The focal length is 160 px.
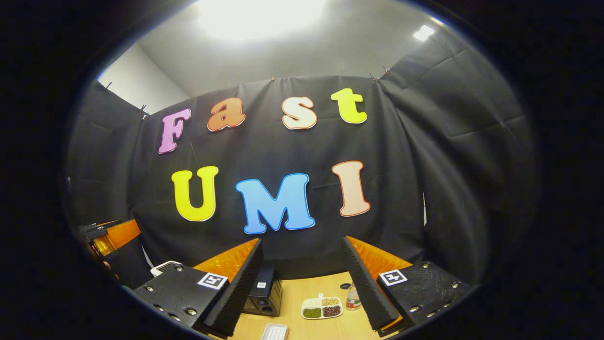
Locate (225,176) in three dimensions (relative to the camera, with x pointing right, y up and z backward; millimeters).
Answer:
(-368, -36, -693)

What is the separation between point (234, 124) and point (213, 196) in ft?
1.42

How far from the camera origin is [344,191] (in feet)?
2.33

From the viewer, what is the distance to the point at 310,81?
89.9 centimetres

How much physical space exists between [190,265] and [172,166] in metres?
0.66

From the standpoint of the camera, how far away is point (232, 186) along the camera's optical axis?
688 millimetres

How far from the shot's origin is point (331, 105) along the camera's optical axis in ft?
2.74

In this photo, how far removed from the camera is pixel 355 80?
919mm

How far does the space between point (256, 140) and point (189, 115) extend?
0.54 metres

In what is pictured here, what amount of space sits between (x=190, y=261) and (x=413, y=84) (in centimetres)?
172.8

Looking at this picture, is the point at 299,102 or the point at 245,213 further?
the point at 299,102

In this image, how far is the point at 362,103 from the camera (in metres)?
0.85

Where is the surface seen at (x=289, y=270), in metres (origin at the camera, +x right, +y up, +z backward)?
(-0.056, -0.559, -0.620)

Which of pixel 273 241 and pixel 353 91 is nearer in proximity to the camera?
pixel 273 241

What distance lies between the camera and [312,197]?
70.1cm

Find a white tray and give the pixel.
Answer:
(274, 334)

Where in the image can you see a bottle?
(352,299)

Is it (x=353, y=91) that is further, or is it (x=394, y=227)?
(x=353, y=91)

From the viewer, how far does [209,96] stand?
795 millimetres

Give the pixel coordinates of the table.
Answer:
[322, 328]
